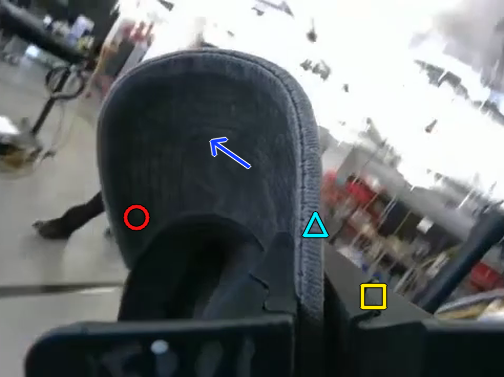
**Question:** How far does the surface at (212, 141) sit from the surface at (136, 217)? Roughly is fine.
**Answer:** The 3D distance between the surface at (136, 217) and the surface at (212, 141) comes to 52mm.

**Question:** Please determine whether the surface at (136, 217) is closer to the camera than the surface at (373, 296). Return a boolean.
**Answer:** False

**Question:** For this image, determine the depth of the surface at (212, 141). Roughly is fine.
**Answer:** The distance between the lens and the surface at (212, 141) is 150mm.

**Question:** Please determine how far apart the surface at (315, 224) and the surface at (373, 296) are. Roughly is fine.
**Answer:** From the surface at (315, 224) to the surface at (373, 296) it is 21mm.

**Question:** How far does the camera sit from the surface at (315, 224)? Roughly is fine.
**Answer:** In this image, the depth of the surface at (315, 224) is roughly 79mm.

